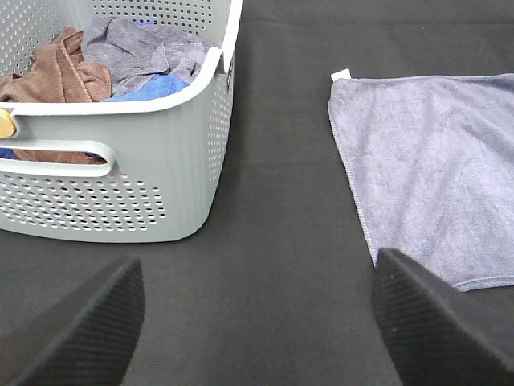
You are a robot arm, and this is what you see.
Viewed through the wrist-mounted camera, the towel located at <136, 52> is displaced vertically from the gripper's boresight by 4 centimeters up.
The distance between the lens and the towel located at <136, 52> is 48 centimeters.
Looking down the gripper's axis, the fingertips are behind the basket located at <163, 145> by 17 centimeters.
To bring the tool in line with the basket, nudge it left.
The towel located at <136, 52> is positioned to the gripper's left.
